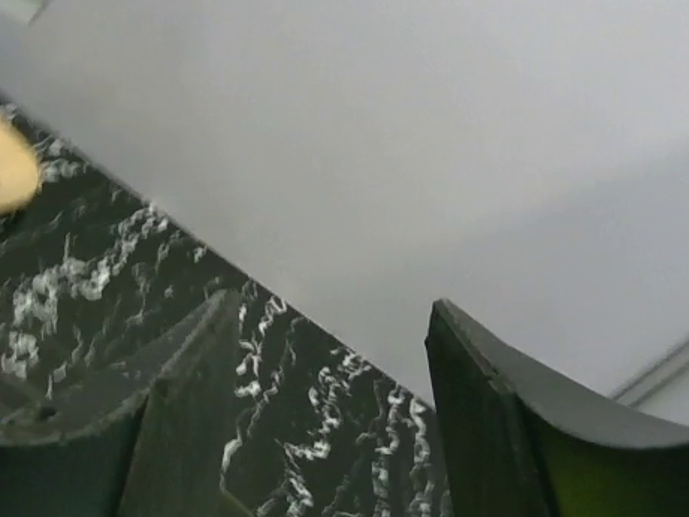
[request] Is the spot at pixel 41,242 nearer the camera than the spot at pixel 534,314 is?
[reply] Yes
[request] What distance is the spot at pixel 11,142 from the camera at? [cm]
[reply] 70.7 cm
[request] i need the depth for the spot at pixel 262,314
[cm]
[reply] 81.0 cm
